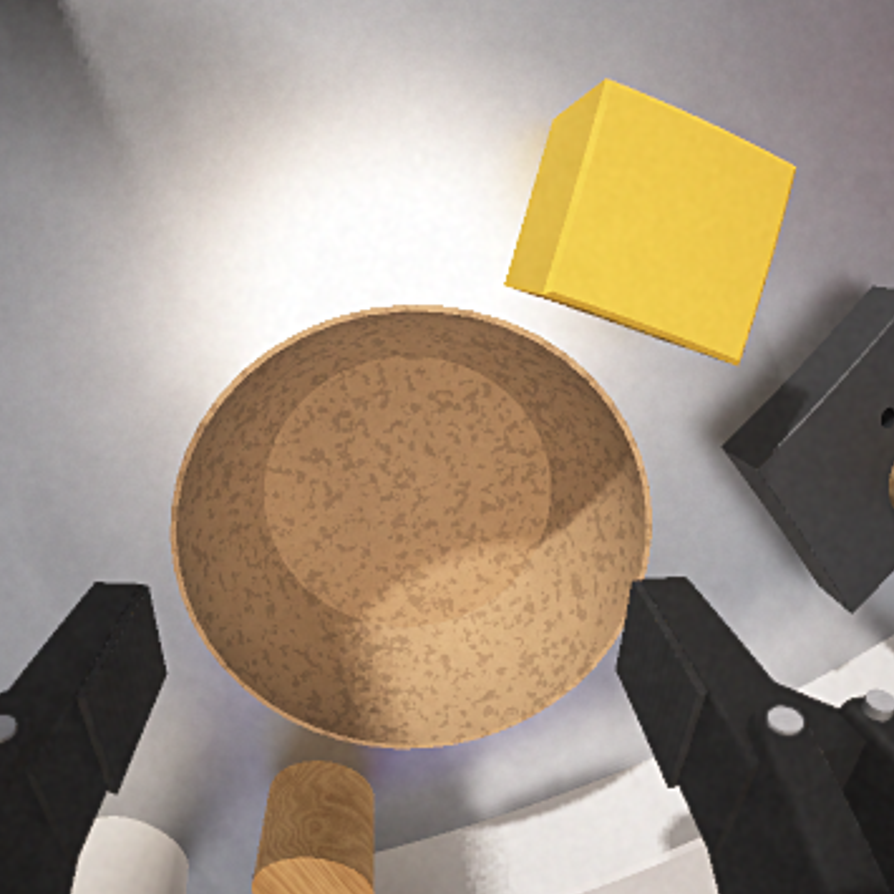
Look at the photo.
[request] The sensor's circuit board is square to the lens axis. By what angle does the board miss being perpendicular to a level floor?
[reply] 74°
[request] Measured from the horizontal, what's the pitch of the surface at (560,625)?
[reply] 69°
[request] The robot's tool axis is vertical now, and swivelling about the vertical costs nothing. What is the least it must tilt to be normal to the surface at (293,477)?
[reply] 0°
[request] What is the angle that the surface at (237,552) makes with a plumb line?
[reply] 27°
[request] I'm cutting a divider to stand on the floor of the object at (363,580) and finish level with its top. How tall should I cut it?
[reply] 4 centimetres
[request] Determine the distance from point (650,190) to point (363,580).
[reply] 13 centimetres
